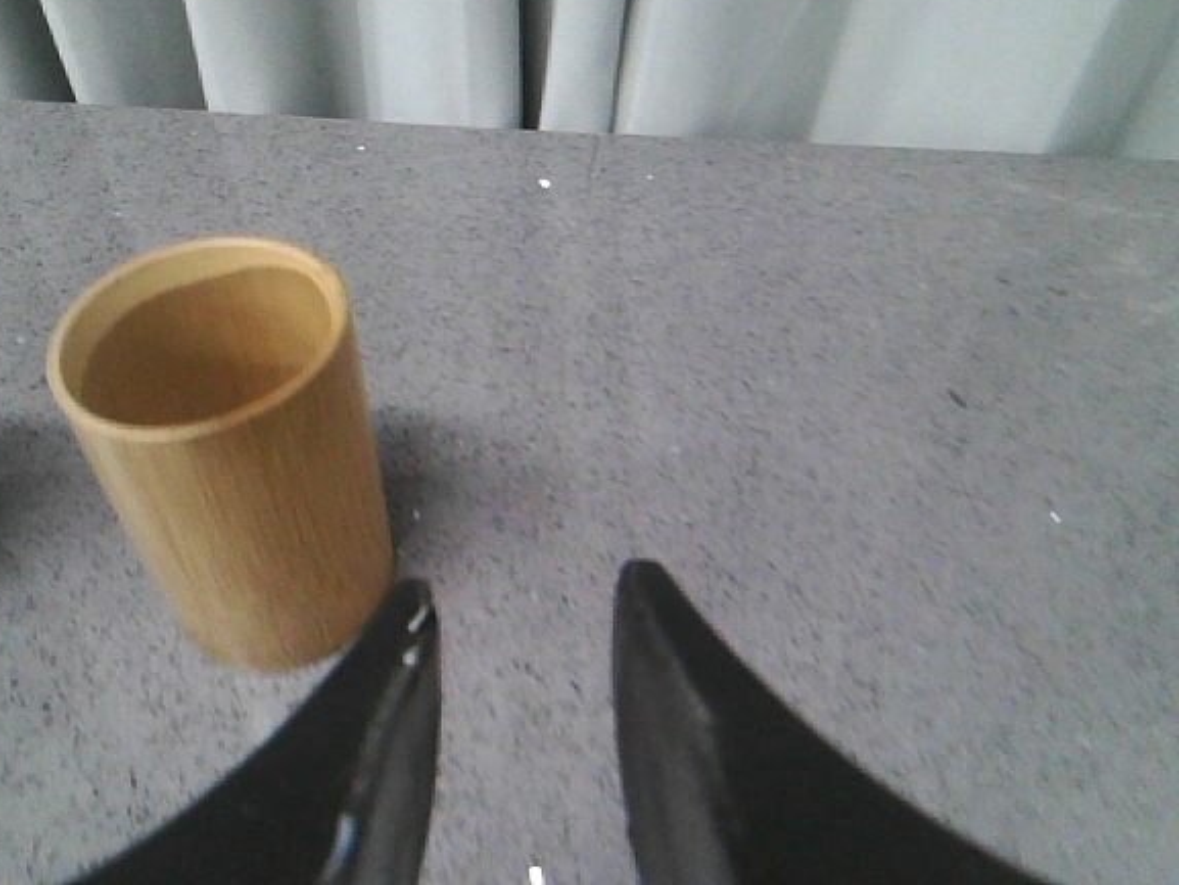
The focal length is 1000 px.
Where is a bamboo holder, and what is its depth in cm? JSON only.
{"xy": [205, 364], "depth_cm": 32.6}
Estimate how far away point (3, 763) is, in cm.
32.5
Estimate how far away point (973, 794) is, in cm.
31.4
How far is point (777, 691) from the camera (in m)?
0.338
